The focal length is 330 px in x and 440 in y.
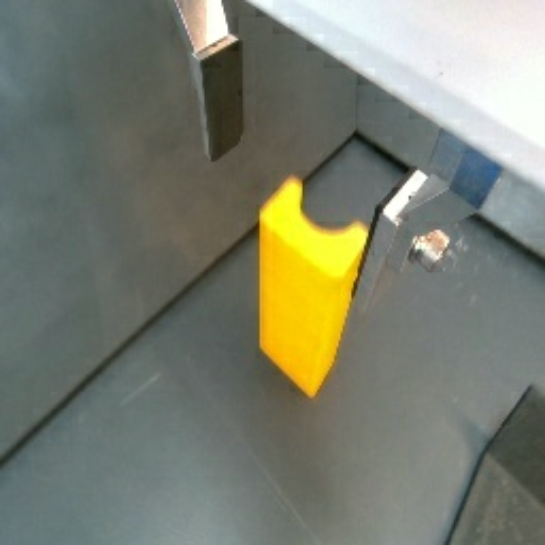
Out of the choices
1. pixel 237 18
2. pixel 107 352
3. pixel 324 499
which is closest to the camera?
pixel 324 499

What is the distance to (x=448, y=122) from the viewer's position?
0.068 metres

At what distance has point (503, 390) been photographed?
0.755ft

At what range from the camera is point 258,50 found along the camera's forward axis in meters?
0.286

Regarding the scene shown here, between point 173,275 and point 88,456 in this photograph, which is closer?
point 88,456

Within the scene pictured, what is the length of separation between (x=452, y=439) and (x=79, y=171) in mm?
276

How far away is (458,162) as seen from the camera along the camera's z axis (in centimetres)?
9.0

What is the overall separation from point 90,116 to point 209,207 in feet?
0.308

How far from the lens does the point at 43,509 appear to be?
0.631 feet

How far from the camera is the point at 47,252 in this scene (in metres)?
0.208

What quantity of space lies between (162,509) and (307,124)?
0.865 feet

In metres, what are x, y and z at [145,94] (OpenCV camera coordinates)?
(-0.086, -0.097, 0.238)

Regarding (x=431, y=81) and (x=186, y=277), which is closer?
(x=431, y=81)

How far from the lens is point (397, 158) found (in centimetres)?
33.3

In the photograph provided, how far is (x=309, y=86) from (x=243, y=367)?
0.209m

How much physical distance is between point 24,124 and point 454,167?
0.232 meters

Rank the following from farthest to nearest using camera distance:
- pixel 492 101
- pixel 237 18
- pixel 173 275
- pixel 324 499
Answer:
pixel 237 18 → pixel 173 275 → pixel 324 499 → pixel 492 101

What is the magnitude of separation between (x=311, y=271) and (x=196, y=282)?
136 millimetres

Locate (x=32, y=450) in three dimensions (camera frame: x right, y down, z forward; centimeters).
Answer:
(-14.7, 8.3, 20.7)

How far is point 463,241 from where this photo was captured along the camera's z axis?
0.964ft

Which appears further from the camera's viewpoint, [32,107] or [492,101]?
[32,107]

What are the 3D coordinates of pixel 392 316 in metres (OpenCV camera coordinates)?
(0.098, 0.024, 0.257)

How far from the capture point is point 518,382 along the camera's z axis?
23.3 centimetres
